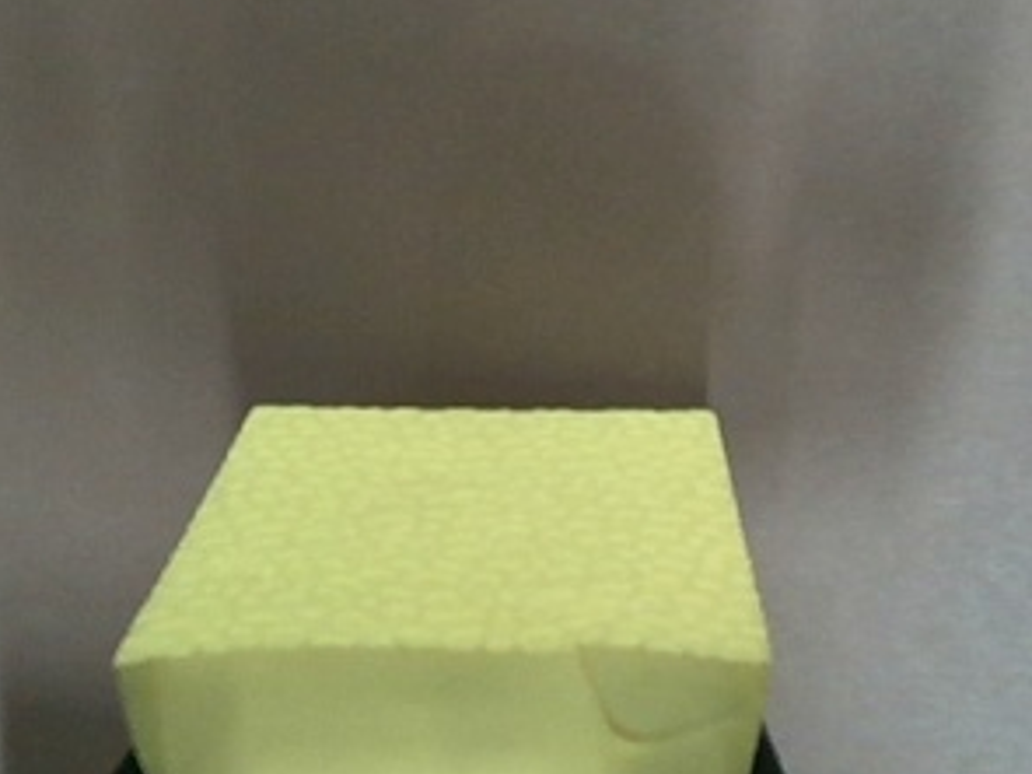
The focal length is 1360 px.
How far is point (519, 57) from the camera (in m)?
0.175
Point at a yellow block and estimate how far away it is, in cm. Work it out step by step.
Pixel: (446, 656)
Opposite edges: (138, 749), (750, 749)
Span in the image = 750 - 138 = 612 px
Real span ~ 5.6 cm
Depth = focal length * real span / span in the image = 1360 * 5.6 / 612 = 12.4 cm
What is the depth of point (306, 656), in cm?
12.1
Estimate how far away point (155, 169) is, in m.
0.188
